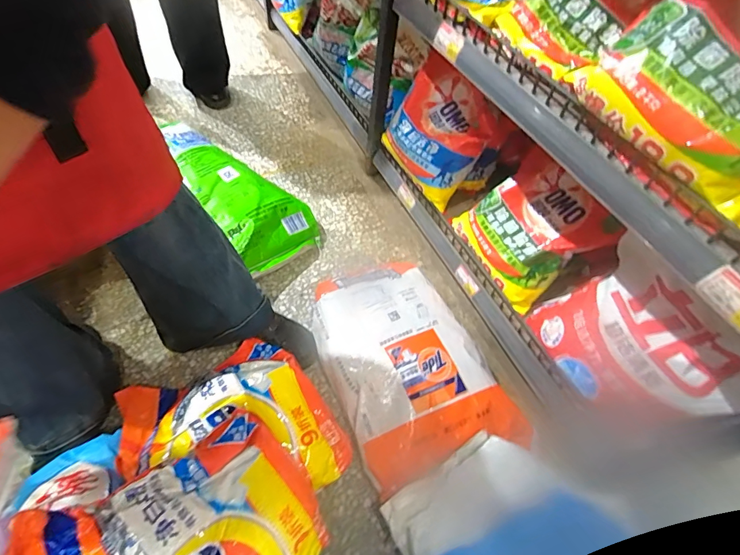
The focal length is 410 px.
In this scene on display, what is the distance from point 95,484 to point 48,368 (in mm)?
193

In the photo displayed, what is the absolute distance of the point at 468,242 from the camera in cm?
93.6

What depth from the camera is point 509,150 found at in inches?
40.88

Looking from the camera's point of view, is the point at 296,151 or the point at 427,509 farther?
the point at 296,151

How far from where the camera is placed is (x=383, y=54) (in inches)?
36.93

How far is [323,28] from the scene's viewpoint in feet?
4.09

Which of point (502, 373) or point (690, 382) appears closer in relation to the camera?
point (690, 382)

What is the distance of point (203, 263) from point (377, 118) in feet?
2.04

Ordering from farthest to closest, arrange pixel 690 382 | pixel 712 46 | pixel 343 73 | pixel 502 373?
1. pixel 343 73
2. pixel 502 373
3. pixel 690 382
4. pixel 712 46

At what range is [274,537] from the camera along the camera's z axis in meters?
0.57

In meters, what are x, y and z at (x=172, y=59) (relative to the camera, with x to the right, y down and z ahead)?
(-0.647, -0.713, 1.324)

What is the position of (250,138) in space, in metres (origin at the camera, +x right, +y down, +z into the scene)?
(-0.376, -0.435, 1.281)

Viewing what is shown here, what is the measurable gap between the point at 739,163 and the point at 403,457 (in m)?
0.60

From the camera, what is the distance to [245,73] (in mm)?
1486

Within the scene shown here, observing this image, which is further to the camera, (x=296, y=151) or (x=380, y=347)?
(x=296, y=151)

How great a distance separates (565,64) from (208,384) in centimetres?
76.8

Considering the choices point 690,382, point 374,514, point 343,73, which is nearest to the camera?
point 690,382

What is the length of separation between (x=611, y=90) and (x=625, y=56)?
36 mm

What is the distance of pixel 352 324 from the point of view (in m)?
0.81

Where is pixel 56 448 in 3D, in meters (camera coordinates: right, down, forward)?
(-0.531, 0.290, 0.675)

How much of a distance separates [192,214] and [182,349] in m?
0.37

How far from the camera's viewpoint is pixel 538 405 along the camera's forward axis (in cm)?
85.6

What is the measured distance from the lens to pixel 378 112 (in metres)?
1.05
